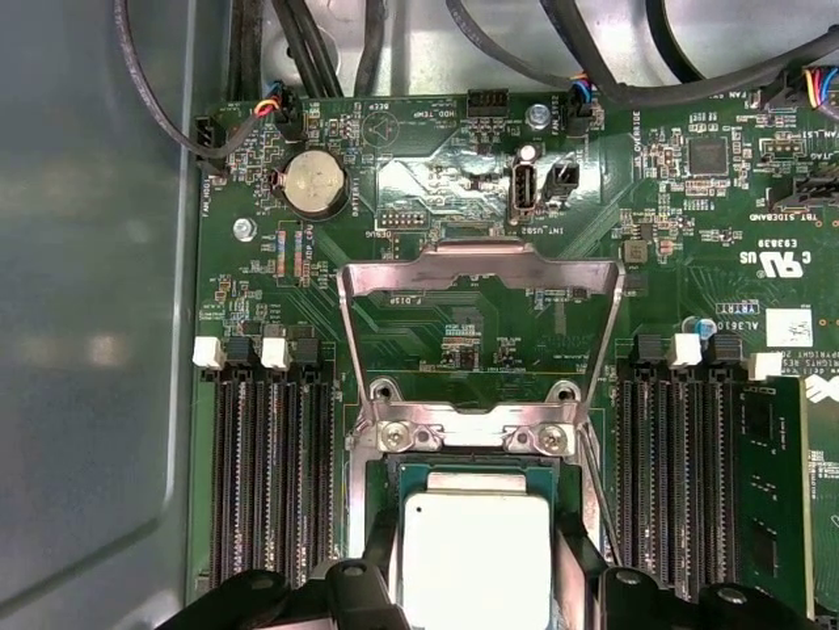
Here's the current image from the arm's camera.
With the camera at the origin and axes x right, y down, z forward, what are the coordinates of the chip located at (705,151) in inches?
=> (3.5, -2.1, 6.3)
